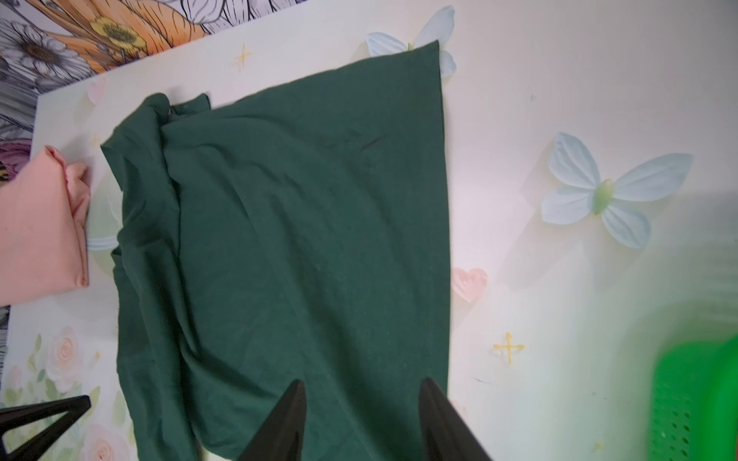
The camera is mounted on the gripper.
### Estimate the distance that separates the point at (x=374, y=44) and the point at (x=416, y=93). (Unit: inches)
3.4 inches

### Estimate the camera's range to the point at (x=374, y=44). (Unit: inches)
12.6 inches

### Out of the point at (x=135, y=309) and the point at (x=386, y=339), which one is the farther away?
the point at (x=135, y=309)

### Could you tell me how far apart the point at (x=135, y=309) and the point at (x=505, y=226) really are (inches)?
20.5 inches

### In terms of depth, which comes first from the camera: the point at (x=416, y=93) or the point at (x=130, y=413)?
the point at (x=416, y=93)

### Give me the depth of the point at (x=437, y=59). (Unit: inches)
11.5 inches

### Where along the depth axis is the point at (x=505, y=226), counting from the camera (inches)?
10.2 inches

